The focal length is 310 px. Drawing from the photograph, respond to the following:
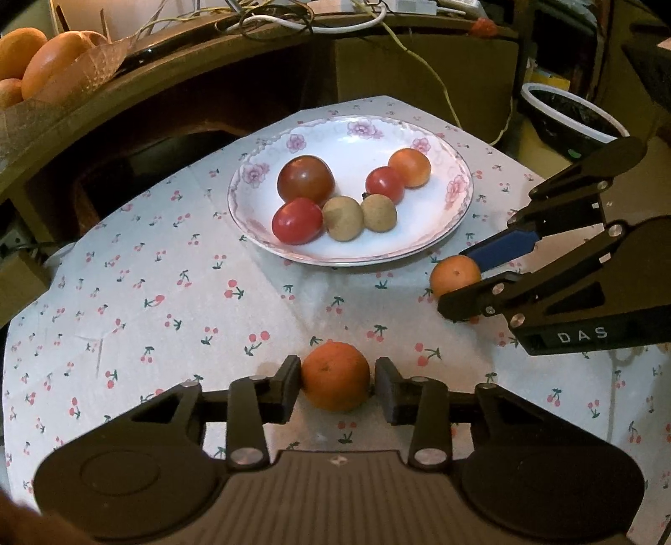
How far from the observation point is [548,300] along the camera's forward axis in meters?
0.10

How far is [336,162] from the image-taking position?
0.867ft

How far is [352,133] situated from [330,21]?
167mm

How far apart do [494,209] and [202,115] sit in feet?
1.11

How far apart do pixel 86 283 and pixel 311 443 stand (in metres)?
0.25

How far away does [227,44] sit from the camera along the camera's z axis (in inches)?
8.80

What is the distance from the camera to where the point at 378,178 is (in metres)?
0.21

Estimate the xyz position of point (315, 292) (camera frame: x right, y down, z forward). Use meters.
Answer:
(-0.014, 0.001, 0.198)

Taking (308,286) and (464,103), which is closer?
(308,286)

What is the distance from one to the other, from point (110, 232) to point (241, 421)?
0.953ft

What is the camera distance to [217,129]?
31.5 cm

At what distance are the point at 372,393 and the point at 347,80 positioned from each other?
373 mm

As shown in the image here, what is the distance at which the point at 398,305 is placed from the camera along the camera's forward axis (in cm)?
18.8

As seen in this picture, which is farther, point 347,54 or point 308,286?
point 347,54

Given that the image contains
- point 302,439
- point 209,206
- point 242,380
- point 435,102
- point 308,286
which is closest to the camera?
point 242,380

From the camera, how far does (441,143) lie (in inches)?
9.09

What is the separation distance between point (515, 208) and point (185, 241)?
27.9 cm

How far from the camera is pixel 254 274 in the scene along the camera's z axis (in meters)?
0.21

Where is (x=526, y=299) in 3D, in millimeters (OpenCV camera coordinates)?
(80, 4, 115)

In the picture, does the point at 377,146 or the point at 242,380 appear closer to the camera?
the point at 242,380

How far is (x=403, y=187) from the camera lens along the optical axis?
22.0 centimetres

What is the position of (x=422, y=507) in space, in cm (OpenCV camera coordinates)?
(1.4, 3.7, 4.2)

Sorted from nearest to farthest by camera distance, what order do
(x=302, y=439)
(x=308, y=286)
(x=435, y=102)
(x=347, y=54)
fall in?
1. (x=302, y=439)
2. (x=308, y=286)
3. (x=347, y=54)
4. (x=435, y=102)
